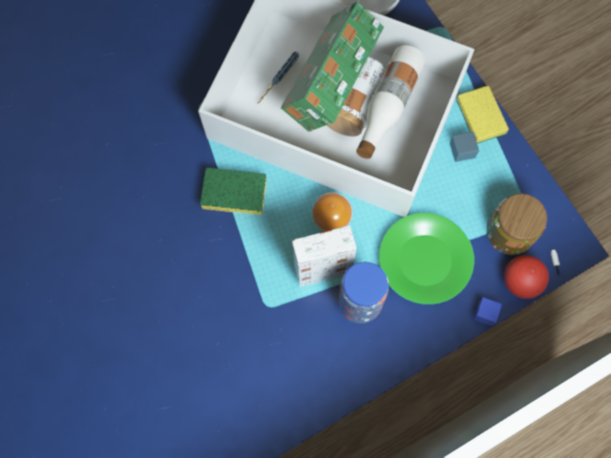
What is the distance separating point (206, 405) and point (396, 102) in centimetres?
61.9

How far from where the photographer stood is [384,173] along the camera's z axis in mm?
1489

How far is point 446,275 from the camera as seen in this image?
143.1cm

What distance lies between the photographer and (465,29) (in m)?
2.346

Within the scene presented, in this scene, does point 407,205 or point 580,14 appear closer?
point 407,205

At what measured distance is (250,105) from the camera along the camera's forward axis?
5.024 ft

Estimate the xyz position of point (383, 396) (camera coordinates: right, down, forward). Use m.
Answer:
(0.198, 0.426, 2.046)

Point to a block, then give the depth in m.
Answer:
(464,146), 1.463 m

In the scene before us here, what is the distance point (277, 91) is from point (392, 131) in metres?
0.234

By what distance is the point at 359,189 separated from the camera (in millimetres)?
1430

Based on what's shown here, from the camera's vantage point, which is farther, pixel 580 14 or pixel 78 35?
pixel 580 14

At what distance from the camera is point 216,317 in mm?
1419

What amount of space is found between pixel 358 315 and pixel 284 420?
0.728 feet

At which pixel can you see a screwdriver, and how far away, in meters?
(282, 72), 1.536 meters

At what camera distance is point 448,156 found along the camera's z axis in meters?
1.500

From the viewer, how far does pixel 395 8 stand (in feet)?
5.229

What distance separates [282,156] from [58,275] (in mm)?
454

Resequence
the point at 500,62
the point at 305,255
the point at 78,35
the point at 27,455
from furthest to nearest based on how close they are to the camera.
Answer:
the point at 500,62
the point at 78,35
the point at 27,455
the point at 305,255

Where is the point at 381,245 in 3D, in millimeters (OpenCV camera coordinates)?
(135, 30, 1431)
